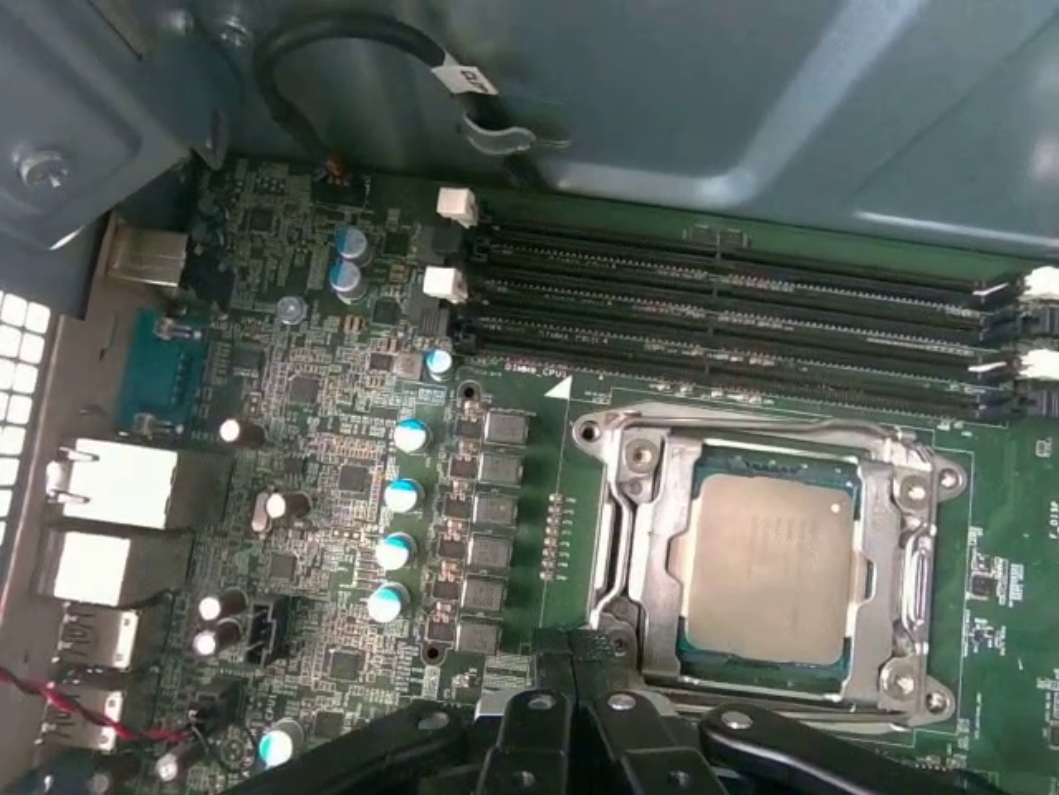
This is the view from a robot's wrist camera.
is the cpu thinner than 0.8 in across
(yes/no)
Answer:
no
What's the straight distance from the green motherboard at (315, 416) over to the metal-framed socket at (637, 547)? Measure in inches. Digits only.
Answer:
3.5
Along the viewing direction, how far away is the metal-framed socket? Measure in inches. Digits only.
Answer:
6.4
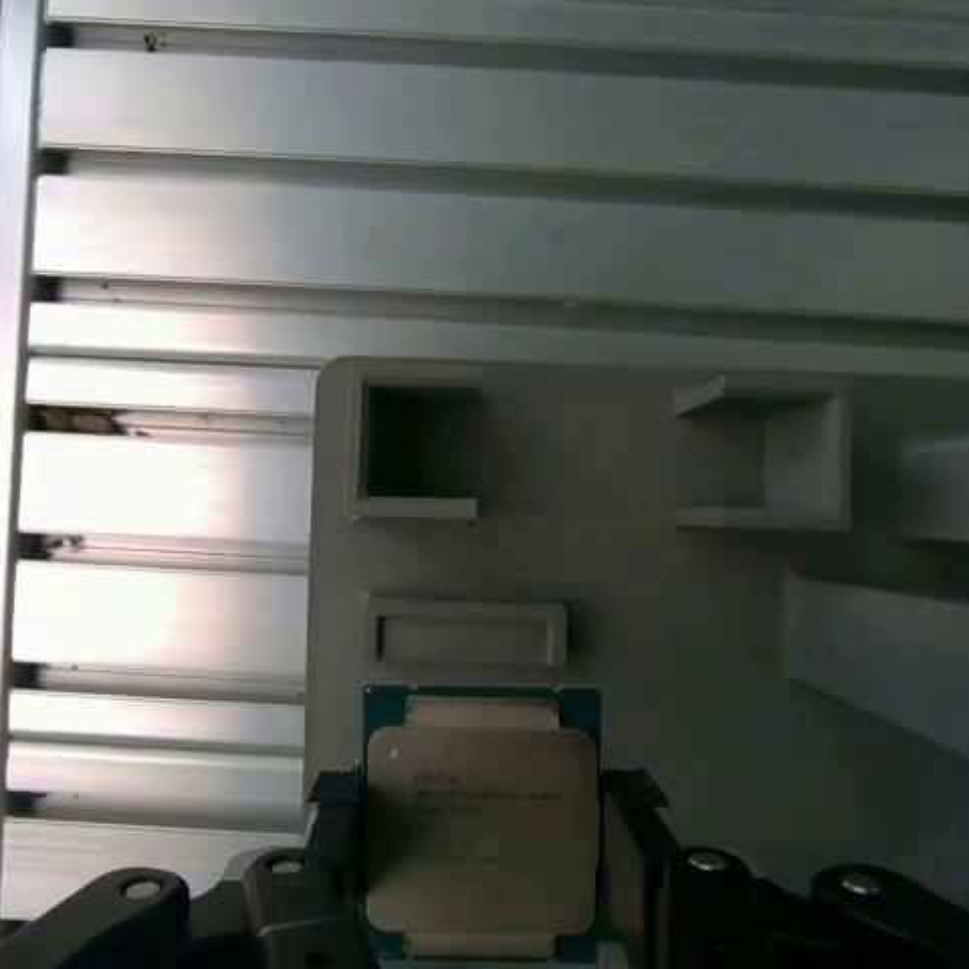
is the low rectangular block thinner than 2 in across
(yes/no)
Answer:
yes
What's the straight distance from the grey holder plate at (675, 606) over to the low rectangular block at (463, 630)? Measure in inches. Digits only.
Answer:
2.5
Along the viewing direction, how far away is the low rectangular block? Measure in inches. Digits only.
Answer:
8.9
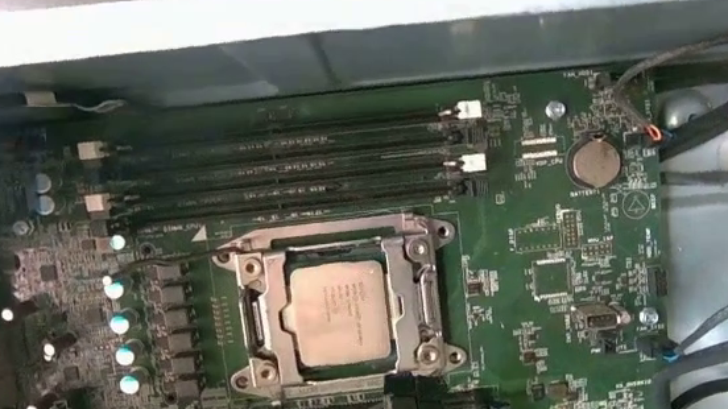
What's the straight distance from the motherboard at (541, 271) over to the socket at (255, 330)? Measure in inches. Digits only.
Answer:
5.0
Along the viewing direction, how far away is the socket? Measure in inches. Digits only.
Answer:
8.8
